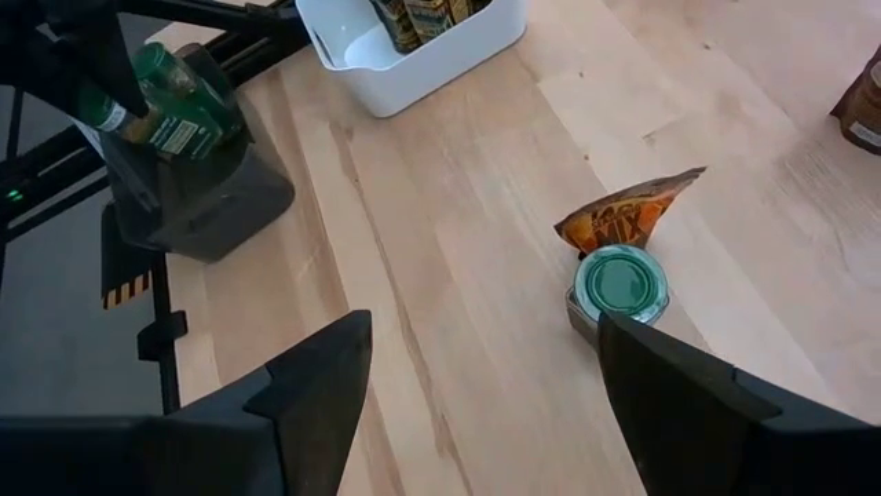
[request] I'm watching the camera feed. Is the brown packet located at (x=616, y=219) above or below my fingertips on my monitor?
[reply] The brown packet located at (x=616, y=219) appears above the fingertips in the photo.
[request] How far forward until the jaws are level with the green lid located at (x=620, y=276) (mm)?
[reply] That'd be 111 millimetres.
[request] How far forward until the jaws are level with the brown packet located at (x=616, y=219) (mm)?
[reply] That'd be 178 millimetres.
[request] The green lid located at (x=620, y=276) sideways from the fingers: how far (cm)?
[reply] Estimate: 7.9 centimetres to the right.
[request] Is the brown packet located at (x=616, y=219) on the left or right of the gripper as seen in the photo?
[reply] That's right.
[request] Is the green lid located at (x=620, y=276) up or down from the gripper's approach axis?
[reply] In the gripper frame, pointing straight at the green lid located at (x=620, y=276) requires the gripper to move down.
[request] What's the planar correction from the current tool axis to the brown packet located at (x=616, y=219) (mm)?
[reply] Shift 100 millimetres to the right and 27 millimetres down.
